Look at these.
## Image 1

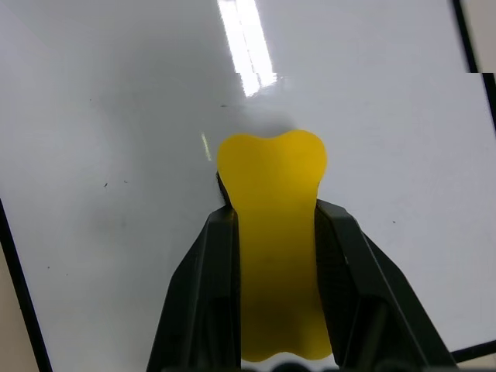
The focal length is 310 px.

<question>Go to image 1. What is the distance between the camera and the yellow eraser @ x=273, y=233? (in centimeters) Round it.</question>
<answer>Around 9 centimetres</answer>
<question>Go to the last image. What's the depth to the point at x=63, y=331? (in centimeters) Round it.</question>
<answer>Around 11 centimetres</answer>
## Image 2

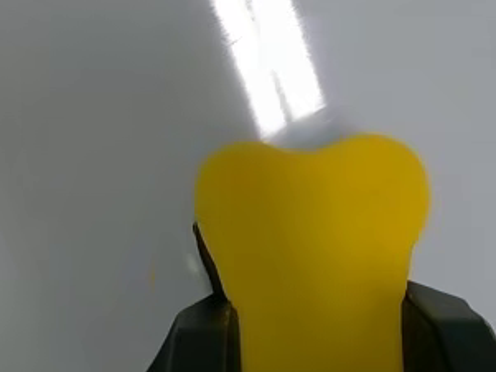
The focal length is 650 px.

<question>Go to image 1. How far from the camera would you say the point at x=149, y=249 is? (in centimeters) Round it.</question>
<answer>Around 11 centimetres</answer>
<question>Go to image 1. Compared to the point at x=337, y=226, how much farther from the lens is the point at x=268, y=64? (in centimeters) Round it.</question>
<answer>Around 4 centimetres</answer>
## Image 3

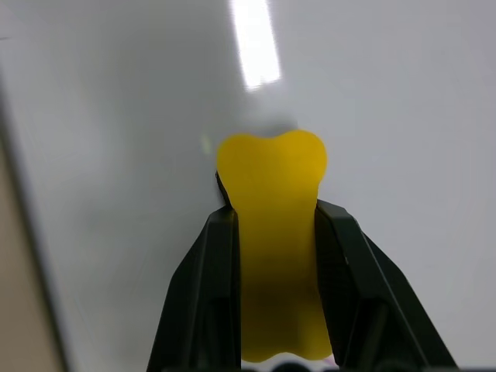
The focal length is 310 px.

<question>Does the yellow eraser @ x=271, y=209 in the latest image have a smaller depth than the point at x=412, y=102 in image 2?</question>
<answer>Yes</answer>
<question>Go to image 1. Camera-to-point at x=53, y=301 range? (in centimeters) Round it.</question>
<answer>Around 11 centimetres</answer>
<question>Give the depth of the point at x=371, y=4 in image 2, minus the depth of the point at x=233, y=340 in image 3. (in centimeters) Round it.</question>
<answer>6 centimetres</answer>
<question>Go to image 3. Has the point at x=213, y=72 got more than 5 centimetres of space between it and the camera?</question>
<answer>Yes</answer>
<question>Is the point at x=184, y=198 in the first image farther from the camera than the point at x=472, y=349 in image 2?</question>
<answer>Yes</answer>
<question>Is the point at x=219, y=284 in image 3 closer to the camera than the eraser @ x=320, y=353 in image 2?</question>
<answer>Yes</answer>
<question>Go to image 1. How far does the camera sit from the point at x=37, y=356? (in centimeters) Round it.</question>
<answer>Around 11 centimetres</answer>
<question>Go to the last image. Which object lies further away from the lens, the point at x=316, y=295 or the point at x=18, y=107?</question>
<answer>The point at x=18, y=107</answer>
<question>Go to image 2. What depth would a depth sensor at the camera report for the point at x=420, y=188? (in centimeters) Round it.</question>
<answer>Around 9 centimetres</answer>
